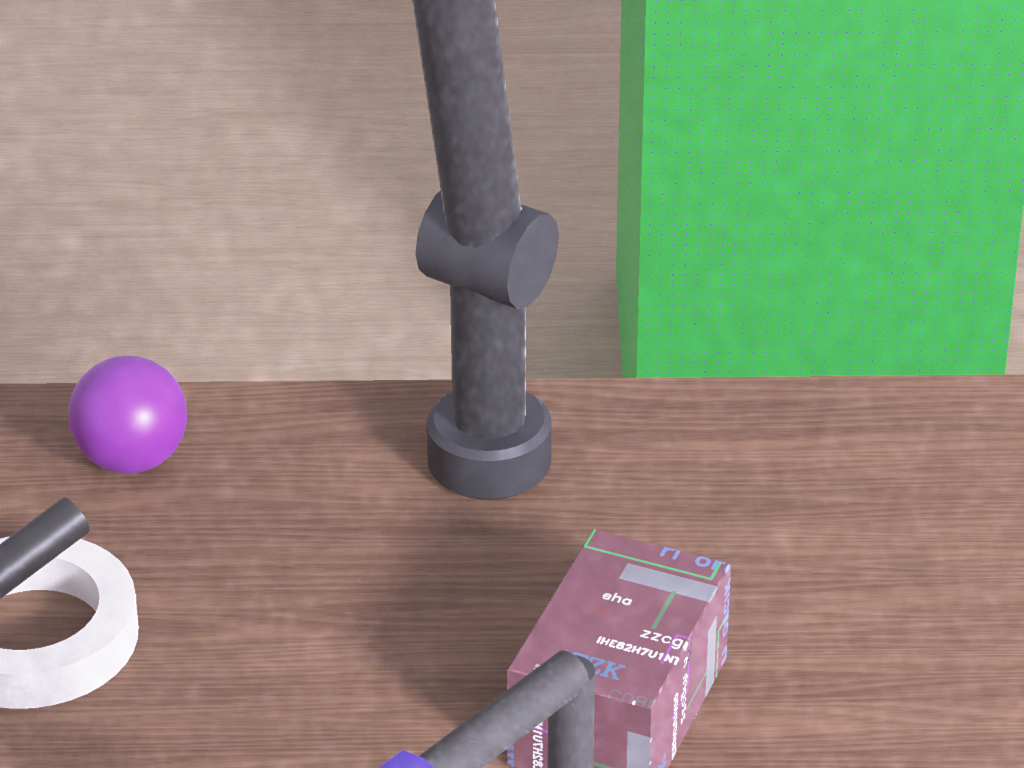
Tell me: the point at (21, 70) or the box located at (632, 646), which is nearer the camera?
=> the box located at (632, 646)
camera to the ball located at (127, 414) distance pls
Round it.
=> ~183 cm
i need the depth for the point at (39, 505)
Round it.
=> ~185 cm
How far is the point at (184, 61) from me, looking through this camera? Round it.
=> ~374 cm
Which is nearer in depth, the point at (642, 738) or the point at (445, 764)?
=> the point at (445, 764)
How far back from the lens is the point at (21, 661)? Round it.
=> ~171 cm
